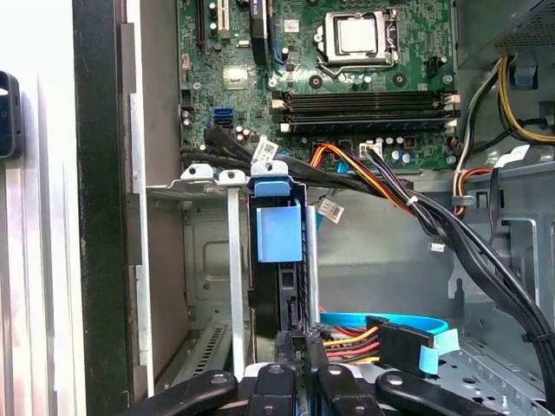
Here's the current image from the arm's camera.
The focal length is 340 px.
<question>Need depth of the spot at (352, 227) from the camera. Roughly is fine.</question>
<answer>approx. 32 cm</answer>
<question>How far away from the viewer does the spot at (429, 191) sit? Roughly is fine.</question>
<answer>approx. 31 cm</answer>
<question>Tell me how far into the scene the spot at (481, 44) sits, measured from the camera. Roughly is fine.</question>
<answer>approx. 28 cm</answer>
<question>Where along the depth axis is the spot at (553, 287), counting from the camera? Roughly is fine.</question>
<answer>approx. 20 cm</answer>
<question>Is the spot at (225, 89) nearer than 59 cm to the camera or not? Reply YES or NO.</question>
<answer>YES</answer>
